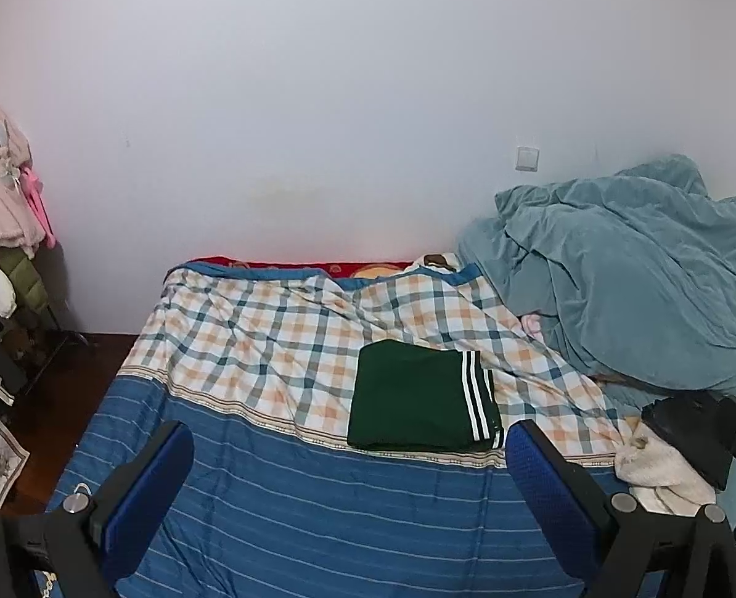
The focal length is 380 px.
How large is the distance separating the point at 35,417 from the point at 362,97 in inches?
73.90

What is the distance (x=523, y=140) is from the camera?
1.072 metres

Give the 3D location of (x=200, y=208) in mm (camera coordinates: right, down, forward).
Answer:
(-595, -331, 1235)

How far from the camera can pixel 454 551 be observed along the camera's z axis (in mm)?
555

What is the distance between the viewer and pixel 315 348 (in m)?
0.996

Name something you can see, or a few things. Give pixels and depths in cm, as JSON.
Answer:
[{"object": "blue striped sheet", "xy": [345, 557], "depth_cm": 55.5}, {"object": "bed sheet", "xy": [252, 336], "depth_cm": 102.3}, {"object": "dark green garment", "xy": [415, 397], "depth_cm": 82.3}]

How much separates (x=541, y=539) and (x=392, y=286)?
0.798m

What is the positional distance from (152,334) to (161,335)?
38mm

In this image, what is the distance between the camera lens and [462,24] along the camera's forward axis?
0.868 meters

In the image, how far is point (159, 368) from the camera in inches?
34.91

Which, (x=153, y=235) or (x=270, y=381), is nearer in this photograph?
(x=270, y=381)

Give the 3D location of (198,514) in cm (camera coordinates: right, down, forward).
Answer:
(-33.0, 42.6, 60.5)

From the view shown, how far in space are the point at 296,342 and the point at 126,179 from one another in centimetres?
92.0

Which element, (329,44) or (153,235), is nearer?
(329,44)

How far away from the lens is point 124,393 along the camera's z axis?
2.661ft

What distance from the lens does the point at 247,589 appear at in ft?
1.598

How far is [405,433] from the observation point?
2.491ft

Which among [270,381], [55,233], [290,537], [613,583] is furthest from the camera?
[55,233]
